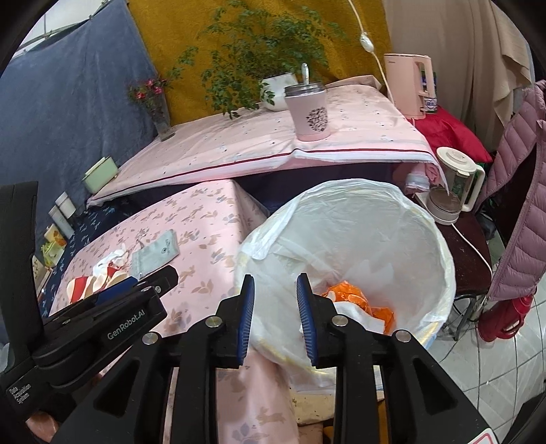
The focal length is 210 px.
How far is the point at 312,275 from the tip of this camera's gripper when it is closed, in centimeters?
25.1

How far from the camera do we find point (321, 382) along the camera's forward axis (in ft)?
0.43

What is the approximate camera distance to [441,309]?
5.21 inches

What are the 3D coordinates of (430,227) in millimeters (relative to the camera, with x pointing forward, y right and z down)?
(200, 184, -3)

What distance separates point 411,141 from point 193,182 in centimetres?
50.0

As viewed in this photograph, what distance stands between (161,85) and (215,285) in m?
1.19

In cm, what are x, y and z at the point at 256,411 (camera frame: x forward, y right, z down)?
(13.2, -1.5, 15.7)

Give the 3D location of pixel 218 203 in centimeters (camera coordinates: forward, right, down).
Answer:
(38.9, -10.5, -4.9)

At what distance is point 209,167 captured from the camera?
460 millimetres

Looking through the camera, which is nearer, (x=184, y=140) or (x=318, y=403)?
(x=318, y=403)

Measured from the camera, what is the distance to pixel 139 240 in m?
0.38

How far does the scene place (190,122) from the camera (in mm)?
1113

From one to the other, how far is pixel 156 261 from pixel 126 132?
3.693 ft

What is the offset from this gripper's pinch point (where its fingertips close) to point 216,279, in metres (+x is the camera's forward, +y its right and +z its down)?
(0.124, -0.073, 0.026)

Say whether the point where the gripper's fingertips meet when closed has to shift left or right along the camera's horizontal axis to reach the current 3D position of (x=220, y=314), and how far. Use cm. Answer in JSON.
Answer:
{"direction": "left", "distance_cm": 2.5}

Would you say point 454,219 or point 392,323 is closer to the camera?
point 392,323

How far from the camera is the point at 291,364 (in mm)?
150

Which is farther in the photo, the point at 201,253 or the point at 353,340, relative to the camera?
the point at 201,253

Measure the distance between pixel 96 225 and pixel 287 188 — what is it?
2.557 ft

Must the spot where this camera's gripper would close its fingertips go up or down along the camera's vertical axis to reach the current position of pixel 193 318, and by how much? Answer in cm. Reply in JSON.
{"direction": "down", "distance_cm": 6.8}

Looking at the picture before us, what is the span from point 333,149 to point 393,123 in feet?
0.71

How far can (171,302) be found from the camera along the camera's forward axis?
0.25 meters

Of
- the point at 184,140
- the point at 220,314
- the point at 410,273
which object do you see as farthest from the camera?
the point at 184,140

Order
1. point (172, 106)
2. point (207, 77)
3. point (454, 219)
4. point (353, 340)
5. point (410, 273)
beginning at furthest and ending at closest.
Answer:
point (172, 106), point (207, 77), point (454, 219), point (410, 273), point (353, 340)

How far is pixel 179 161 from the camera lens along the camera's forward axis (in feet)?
1.69

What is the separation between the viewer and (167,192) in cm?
55.7

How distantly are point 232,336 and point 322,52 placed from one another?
739mm
